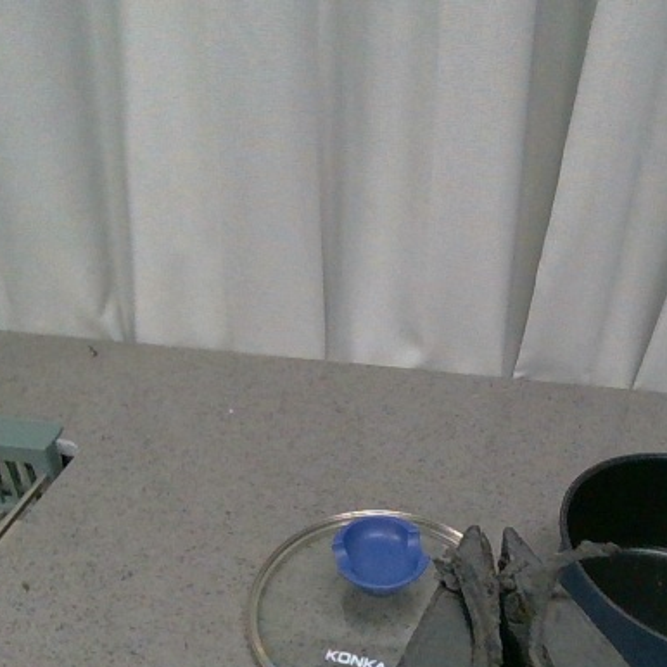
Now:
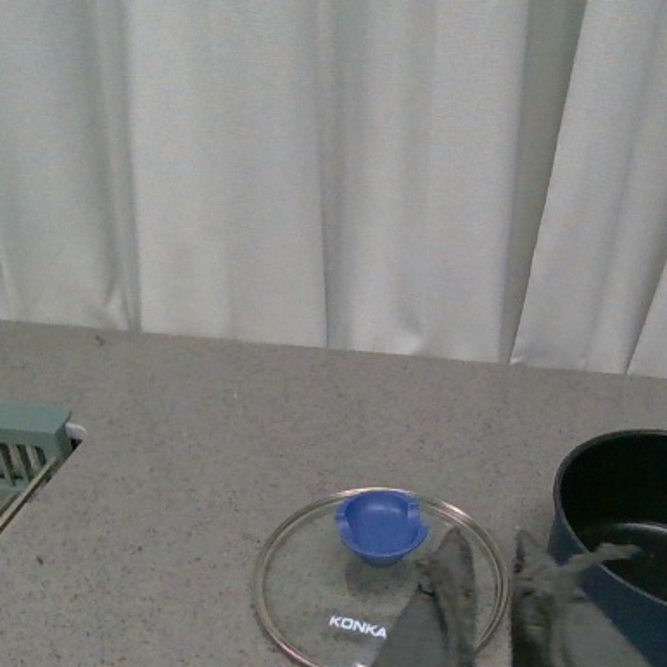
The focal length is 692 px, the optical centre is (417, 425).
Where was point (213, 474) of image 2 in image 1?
[207, 494]
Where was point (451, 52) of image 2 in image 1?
[455, 60]
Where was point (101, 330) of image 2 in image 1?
[94, 341]
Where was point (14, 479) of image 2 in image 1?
[3, 495]
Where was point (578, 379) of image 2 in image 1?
[582, 394]
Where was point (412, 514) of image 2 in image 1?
[412, 542]
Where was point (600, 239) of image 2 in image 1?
[607, 251]
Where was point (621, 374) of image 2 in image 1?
[626, 389]
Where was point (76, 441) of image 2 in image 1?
[67, 458]
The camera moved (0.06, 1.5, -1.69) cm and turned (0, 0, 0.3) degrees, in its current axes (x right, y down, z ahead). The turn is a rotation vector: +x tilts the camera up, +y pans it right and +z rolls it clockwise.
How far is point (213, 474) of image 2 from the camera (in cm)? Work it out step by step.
Same point in image 1: (207, 494)
Lens distortion: small
With the camera's turn undone = (207, 494) rotated by (0, 0, -0.3) degrees = (207, 495)
Parallax in y = 495 - 474 = 21 px
Pixels from centre = 495 - 425 = 70 px
Depth = (focal length * move down - pixels from centre * move ahead) / parallax = (692 * 1.5 - 70 * (-1.69)) / 21 = (1038 - (-118.3)) / 21 = 1156.3 / 21 = 55.1 cm
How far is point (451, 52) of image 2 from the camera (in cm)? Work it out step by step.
Same point in image 1: (455, 60)
Lens distortion: small
With the camera's turn undone = (455, 60) rotated by (0, 0, -0.3) degrees = (453, 60)
Parallax in y = 60 - 52 = 8 px, too small to triangulate
Depth: about 57.1 cm
